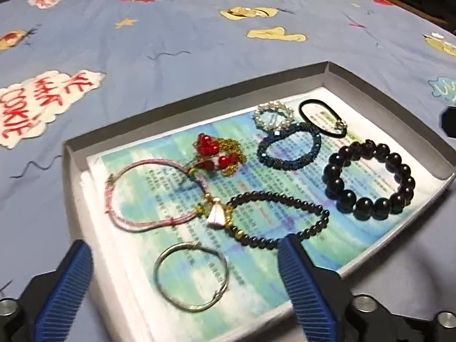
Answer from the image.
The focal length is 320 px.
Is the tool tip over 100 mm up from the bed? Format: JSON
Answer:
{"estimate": false}
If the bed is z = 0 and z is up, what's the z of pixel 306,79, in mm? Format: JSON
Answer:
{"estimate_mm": 20}
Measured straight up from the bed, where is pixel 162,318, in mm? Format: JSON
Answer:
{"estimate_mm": 0}
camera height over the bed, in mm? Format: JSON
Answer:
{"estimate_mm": 180}
